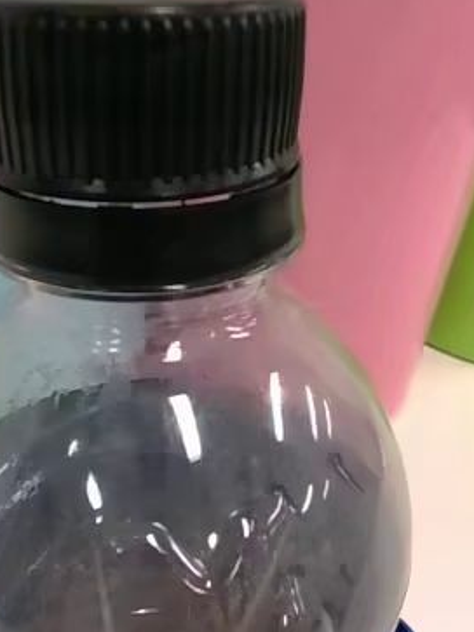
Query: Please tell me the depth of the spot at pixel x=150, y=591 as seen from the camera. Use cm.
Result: It's roughly 7.8 centimetres from the lens.
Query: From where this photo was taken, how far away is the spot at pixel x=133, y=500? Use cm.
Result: The depth is 7.8 centimetres.
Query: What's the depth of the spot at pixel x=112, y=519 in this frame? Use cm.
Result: Somewhere near 7.8 centimetres.
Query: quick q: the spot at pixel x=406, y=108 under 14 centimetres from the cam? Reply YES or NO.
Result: NO
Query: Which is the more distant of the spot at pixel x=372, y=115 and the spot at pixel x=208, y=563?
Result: Farther: the spot at pixel x=372, y=115
